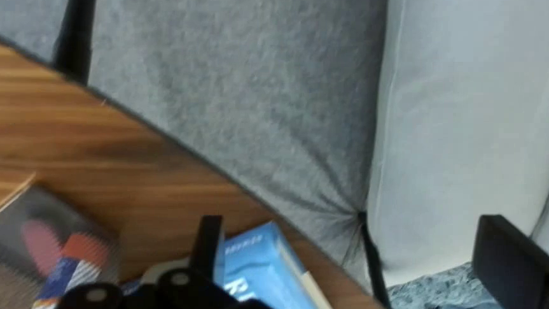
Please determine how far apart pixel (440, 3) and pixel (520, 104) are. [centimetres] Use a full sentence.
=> Pixel (440, 3) and pixel (520, 104) are 19.5 cm apart.
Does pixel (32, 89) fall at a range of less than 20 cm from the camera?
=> Nope.
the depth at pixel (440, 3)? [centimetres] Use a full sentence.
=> From the lens, pixel (440, 3) is about 60.1 cm away.
